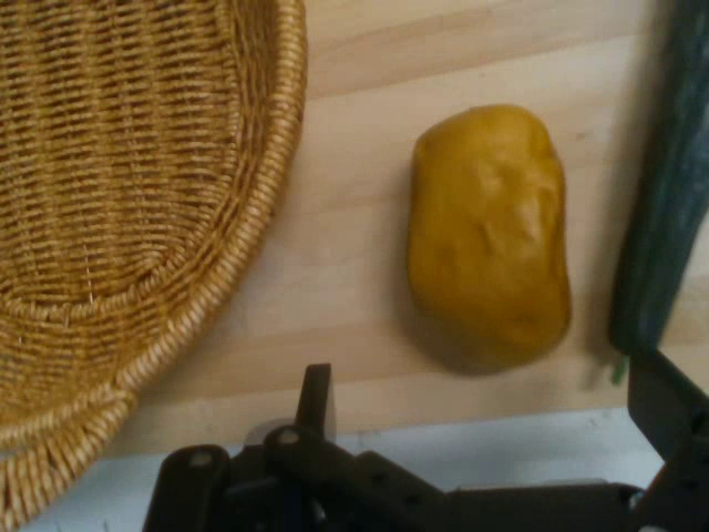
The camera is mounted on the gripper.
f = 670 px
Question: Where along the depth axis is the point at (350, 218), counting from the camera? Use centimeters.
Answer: I'd estimate 28 cm.

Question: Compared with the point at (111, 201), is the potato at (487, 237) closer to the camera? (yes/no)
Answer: Yes.

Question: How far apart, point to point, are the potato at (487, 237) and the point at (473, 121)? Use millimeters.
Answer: It comes to 41 mm.

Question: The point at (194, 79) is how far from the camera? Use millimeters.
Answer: It's about 289 mm away.

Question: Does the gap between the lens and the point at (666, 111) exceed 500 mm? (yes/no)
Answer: No.

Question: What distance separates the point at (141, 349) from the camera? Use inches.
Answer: It's roughly 9 in from the lens.

